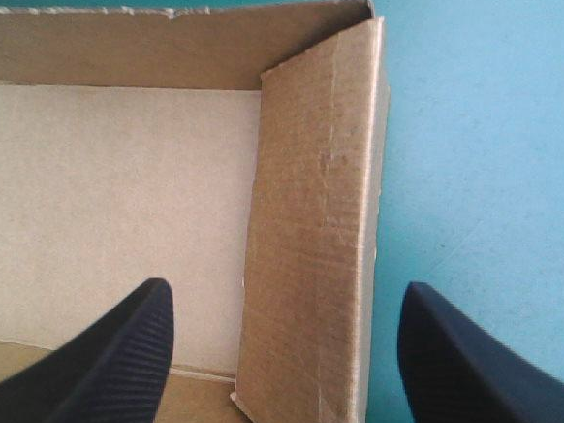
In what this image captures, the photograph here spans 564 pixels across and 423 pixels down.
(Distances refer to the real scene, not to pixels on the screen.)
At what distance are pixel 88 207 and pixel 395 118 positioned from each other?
0.201m

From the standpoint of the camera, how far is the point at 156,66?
0.858ft

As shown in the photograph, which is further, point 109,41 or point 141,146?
point 141,146

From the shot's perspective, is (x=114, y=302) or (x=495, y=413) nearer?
(x=495, y=413)

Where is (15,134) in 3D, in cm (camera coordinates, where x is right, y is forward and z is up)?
(-18.0, 32.4, 5.2)

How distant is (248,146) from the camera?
290 mm

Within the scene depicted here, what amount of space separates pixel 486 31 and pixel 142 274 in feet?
0.815

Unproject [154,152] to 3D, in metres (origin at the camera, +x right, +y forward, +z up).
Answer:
(-0.081, 0.303, 0.037)

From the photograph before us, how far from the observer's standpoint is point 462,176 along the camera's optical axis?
0.268 meters

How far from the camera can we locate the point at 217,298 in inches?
11.60

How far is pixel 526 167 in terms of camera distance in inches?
10.28

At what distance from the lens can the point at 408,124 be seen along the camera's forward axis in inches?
10.78

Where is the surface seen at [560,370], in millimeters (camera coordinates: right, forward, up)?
(146, 258, -83)

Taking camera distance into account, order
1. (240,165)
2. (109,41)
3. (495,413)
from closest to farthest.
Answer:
(495,413) < (109,41) < (240,165)

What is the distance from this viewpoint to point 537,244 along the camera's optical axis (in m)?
0.260

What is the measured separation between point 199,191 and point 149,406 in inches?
7.85

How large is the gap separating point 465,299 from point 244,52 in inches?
6.98

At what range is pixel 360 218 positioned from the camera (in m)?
0.172

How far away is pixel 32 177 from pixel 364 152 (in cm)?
24.6

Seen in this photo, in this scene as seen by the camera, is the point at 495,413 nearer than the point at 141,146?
Yes

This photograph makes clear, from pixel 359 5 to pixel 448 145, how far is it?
120 millimetres

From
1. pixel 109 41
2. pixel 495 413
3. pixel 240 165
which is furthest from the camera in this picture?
pixel 240 165

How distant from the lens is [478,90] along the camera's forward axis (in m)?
0.266
